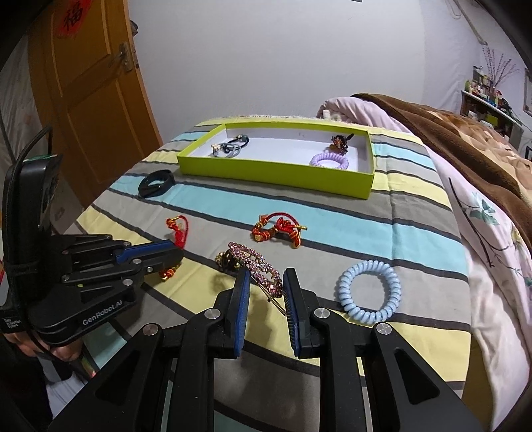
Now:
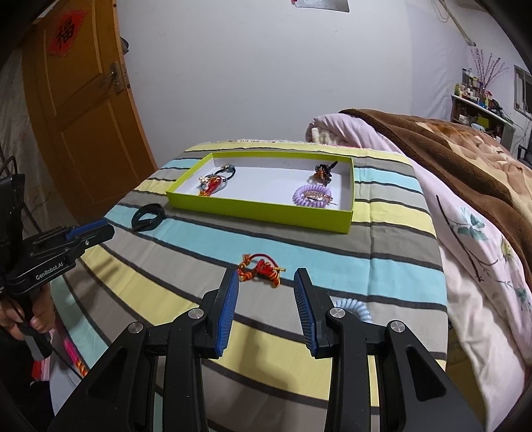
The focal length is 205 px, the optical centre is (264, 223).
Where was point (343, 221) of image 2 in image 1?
[363, 186]
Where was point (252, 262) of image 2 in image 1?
[269, 223]
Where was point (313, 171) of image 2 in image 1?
[329, 142]
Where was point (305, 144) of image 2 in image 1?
[319, 120]
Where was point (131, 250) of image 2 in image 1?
[136, 215]
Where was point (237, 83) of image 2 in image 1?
[247, 66]
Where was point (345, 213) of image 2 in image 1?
[366, 176]
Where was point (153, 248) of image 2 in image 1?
[160, 212]
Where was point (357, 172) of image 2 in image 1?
[373, 147]
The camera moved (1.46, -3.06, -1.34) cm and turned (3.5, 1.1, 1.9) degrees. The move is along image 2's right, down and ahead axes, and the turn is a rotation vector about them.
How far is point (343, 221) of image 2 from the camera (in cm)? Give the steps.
In image 1: (363, 186)
Lens distortion: too large to triangulate
Depth by eye ≈ 22.1 cm
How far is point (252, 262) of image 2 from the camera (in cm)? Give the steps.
In image 1: (269, 223)
Lens distortion: small
Corrected for the turn = (269, 223) rotated by (-3.5, -1.1, -1.9) degrees = (265, 235)
Parallax in y = 235 − 262 = -27 px
Pixels from centre = 235 − 223 = 12 px
Depth = (focal length × move down − pixels from centre × move ahead) / parallax = (205 × (-3.06) − 12 × (-1.34)) / (-27) = (-627.3 − (-16.08)) / (-27) = -611.22 / (-27) = 22.6 cm
